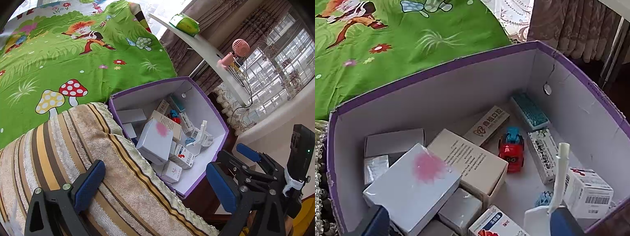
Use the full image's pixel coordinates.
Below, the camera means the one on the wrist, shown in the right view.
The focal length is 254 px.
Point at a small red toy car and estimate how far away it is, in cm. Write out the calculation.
Location: (511, 151)
Edges: (510, 173), (512, 126)
Span in the image = √((512 − 510)² + (173 − 126)²) = 47 px
True span ≈ 6.7 cm
Distance from the camera = focal length × true span / span in the image = 254 × 6.7 / 47 = 36.2 cm
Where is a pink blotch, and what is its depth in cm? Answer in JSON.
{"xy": [429, 165], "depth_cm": 26.9}
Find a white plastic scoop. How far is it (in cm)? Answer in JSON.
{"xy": [556, 199], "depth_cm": 26.2}
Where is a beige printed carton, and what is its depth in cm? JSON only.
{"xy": [471, 159], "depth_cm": 30.1}
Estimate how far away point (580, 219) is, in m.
0.27
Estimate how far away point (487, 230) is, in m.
0.26
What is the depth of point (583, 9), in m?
0.89
